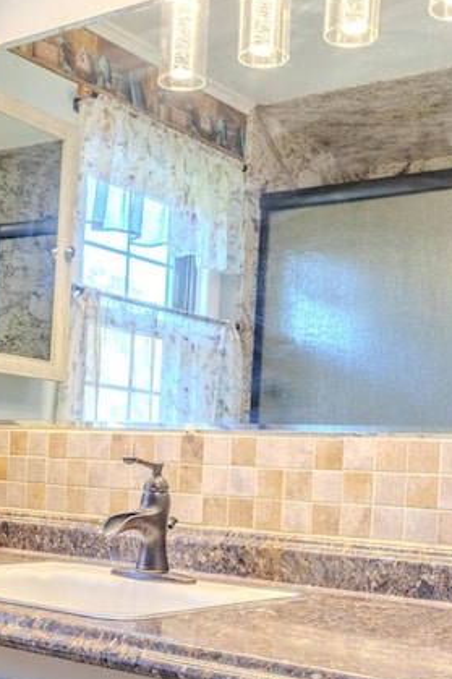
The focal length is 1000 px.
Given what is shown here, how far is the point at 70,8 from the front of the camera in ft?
6.88

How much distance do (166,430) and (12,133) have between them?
753 mm

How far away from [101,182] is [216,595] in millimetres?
890

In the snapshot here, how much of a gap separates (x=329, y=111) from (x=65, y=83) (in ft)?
1.97

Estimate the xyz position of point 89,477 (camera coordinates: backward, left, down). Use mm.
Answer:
(-1885, 260, 263)

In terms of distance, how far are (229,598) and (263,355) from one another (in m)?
0.46

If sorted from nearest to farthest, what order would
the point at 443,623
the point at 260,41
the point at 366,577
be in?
1. the point at 443,623
2. the point at 366,577
3. the point at 260,41

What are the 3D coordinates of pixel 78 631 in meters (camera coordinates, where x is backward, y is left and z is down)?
(-1.02, 0.15, 0.31)

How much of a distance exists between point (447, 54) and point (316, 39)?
23 centimetres

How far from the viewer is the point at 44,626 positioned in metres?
1.04

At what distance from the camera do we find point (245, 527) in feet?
5.60

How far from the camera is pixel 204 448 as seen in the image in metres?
1.78

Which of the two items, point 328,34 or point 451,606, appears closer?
point 451,606

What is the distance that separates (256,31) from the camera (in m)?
1.83

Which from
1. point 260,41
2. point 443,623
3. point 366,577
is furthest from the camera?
point 260,41

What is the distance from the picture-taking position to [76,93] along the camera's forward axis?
6.70ft

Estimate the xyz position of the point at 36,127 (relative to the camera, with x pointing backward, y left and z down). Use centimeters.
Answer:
(-210, 39, -43)

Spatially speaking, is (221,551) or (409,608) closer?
(409,608)

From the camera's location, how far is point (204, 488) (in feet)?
5.77

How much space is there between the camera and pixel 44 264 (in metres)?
2.04

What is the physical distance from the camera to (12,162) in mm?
2120

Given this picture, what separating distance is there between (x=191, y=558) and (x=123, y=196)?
0.71 m
